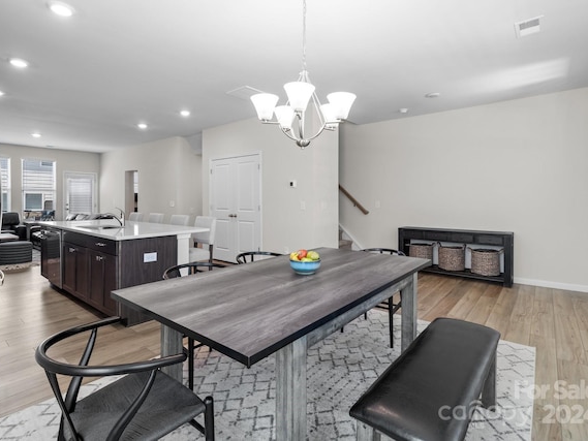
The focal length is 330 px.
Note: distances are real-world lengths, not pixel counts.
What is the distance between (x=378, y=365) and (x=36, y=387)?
2.31m

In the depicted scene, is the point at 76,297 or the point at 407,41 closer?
the point at 407,41

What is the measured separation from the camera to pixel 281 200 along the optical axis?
17.8 ft

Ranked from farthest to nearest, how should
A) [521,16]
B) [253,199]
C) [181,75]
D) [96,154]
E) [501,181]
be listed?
[96,154]
[253,199]
[501,181]
[181,75]
[521,16]

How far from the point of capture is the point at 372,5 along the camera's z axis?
242 centimetres

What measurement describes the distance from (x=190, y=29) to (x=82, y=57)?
4.50ft

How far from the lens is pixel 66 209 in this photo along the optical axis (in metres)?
9.67

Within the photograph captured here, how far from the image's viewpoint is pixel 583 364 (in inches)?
96.0

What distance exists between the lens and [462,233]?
16.0 feet

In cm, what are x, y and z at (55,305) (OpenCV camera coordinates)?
(-268, 95, 370)

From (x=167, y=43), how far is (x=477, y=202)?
462 cm

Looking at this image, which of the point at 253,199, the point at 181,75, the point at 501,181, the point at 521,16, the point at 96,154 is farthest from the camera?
the point at 96,154

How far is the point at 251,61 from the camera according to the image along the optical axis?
3355 millimetres

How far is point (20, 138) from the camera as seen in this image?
7.78 meters

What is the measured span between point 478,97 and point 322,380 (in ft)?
14.0

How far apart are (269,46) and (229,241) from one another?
396 cm

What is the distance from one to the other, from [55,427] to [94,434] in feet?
3.19

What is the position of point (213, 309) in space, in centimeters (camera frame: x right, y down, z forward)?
(-35, 38, 142)

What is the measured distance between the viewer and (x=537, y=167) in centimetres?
455

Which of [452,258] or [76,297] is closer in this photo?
[76,297]

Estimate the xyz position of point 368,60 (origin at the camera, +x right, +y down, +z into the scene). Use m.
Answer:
(0.74, -1.60, 3.32)

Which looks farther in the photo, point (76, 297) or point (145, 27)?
point (76, 297)

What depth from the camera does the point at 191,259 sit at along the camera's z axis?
13.1 ft
